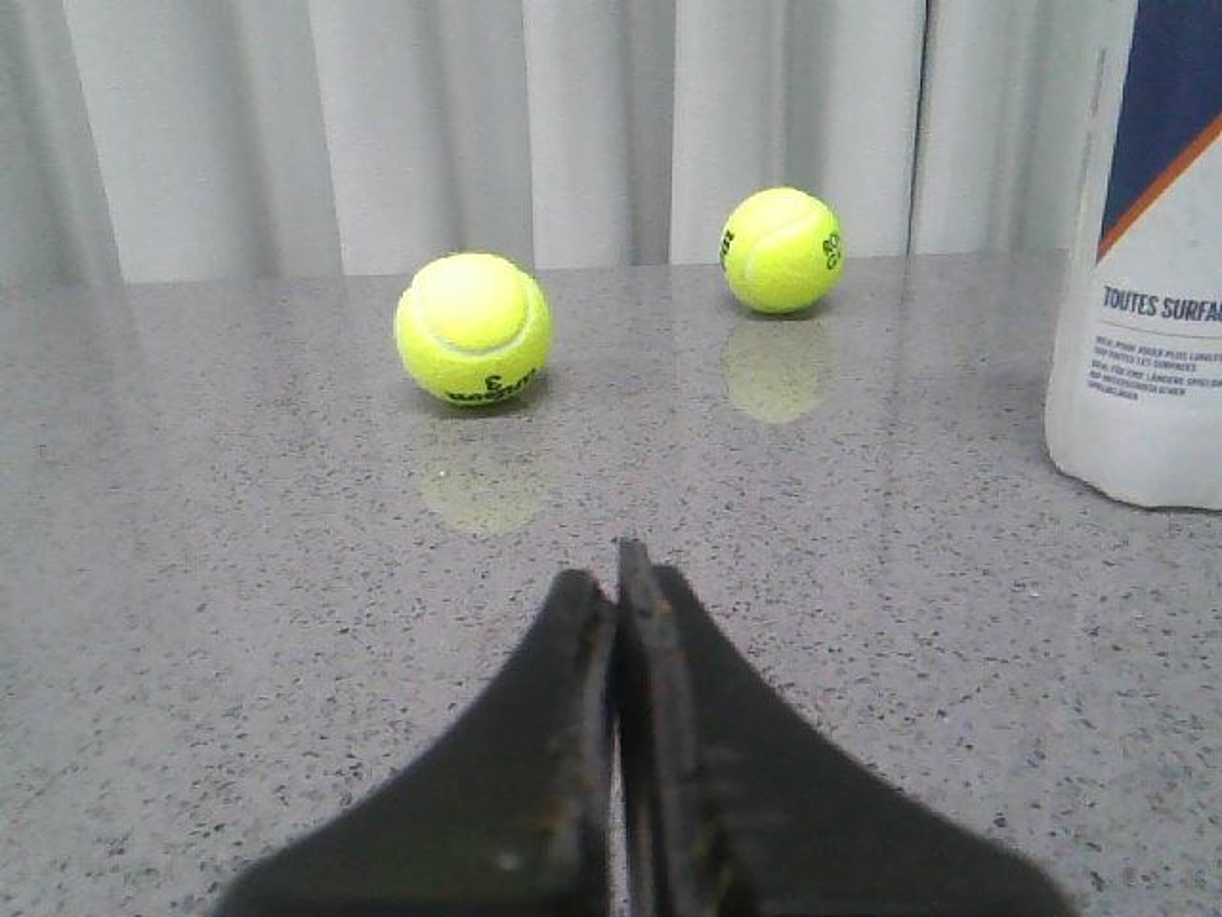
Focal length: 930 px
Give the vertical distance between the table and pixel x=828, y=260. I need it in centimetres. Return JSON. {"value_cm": 3.4}
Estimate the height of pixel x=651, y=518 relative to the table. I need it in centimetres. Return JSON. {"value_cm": 0.0}
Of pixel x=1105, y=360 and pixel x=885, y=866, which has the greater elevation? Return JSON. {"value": "pixel x=885, y=866"}
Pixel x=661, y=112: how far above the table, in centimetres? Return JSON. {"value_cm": 10.4}
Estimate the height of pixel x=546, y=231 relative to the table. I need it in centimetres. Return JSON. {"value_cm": 3.0}
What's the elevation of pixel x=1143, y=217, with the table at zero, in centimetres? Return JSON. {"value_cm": 9.7}
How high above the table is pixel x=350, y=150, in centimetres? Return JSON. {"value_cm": 9.3}
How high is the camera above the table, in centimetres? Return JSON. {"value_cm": 16.3}
